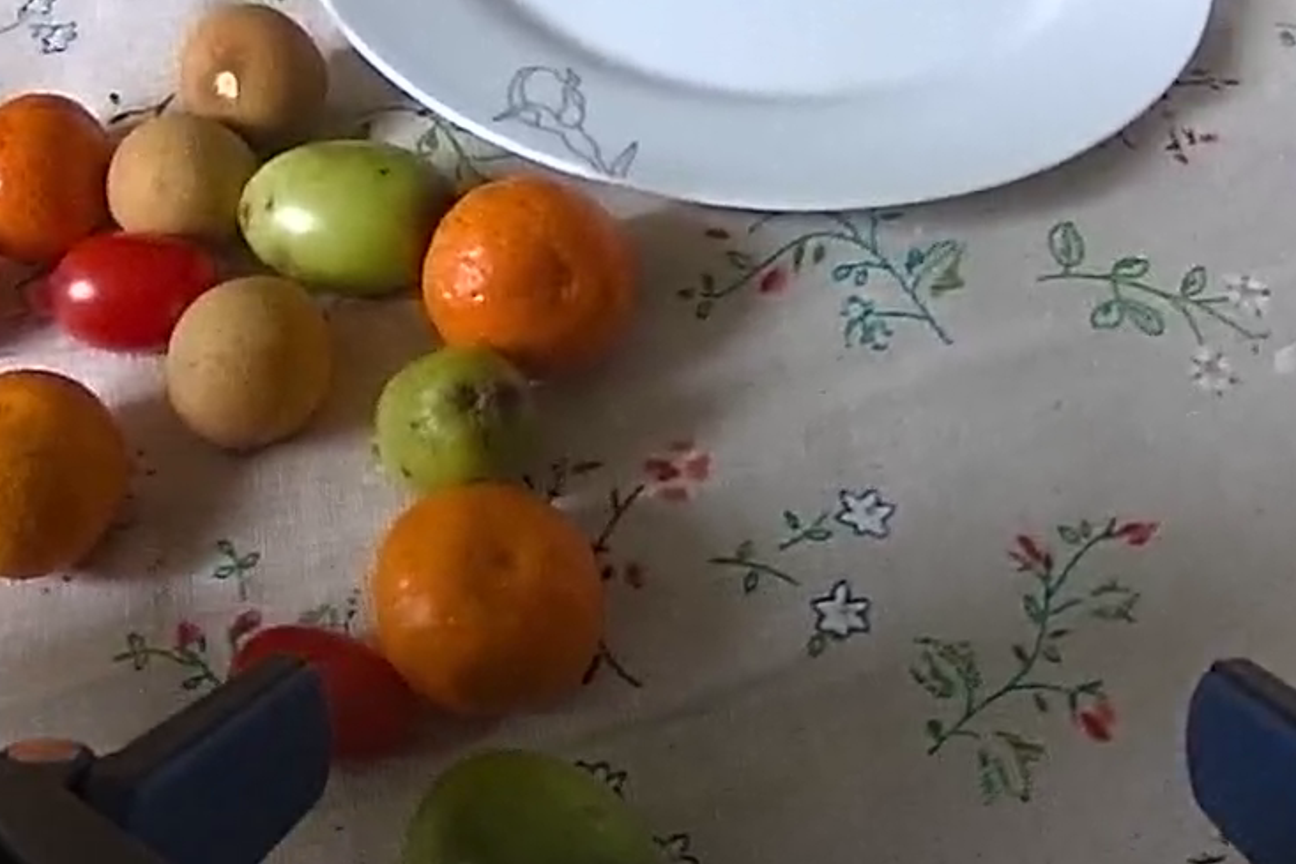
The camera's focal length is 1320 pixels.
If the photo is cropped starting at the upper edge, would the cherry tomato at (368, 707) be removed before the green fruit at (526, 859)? yes
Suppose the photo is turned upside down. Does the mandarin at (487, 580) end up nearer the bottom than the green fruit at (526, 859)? yes
